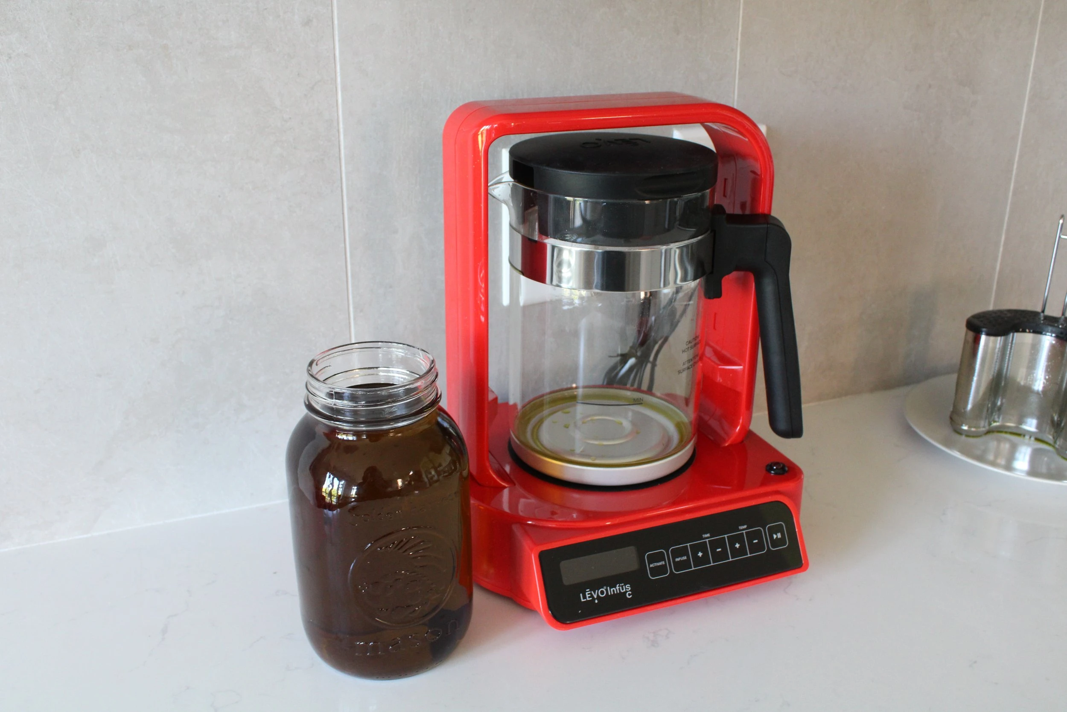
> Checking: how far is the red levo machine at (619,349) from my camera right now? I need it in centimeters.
83.2 cm
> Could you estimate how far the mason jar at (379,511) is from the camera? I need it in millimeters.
692 mm
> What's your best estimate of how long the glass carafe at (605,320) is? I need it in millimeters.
207 mm
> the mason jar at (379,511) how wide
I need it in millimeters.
91 mm
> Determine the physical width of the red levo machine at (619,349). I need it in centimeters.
19.8 cm
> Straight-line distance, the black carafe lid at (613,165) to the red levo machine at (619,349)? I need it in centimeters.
15.2 cm
